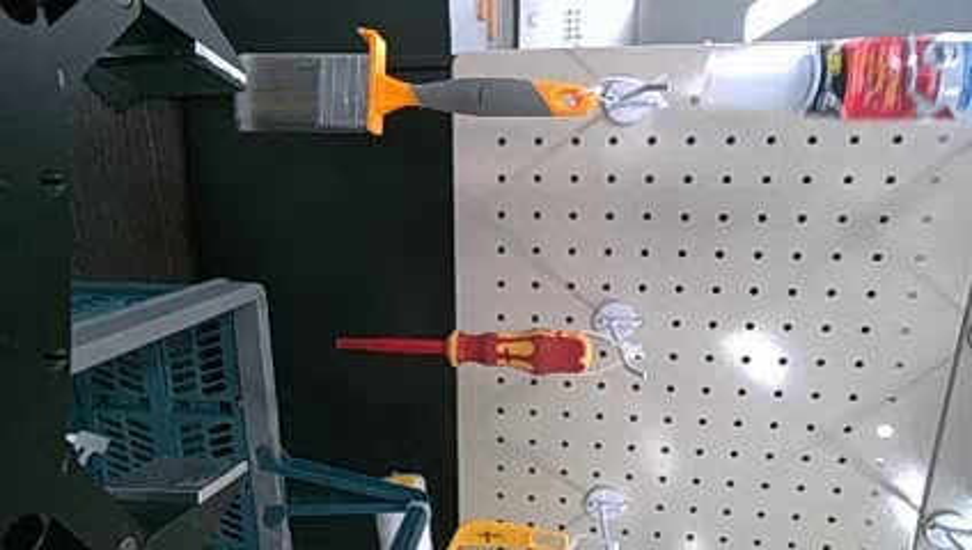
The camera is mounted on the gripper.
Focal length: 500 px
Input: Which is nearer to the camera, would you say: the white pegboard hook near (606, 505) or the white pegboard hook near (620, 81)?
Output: the white pegboard hook near (620, 81)
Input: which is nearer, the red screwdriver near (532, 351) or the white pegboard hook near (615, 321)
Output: the red screwdriver
